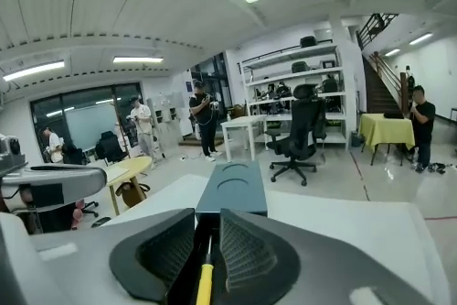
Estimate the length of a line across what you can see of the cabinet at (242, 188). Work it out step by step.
Physical span: about 14.6 cm
Edge pixels: (204, 190), (263, 187)
Span in pixels = sqrt((263 - 204)^2 + (190 - 187)^2) = 59 px
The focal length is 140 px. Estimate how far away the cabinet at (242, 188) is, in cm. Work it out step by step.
Depth = focal length * physical span / span in pixels = 140 * 14.6 / 59 = 34.6 cm
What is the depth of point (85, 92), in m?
3.277
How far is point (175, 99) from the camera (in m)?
4.734
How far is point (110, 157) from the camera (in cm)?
311.9
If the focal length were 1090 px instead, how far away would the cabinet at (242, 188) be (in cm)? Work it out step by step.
Depth = focal length * physical span / span in pixels = 1090 * 14.6 / 59 = 269.7 cm
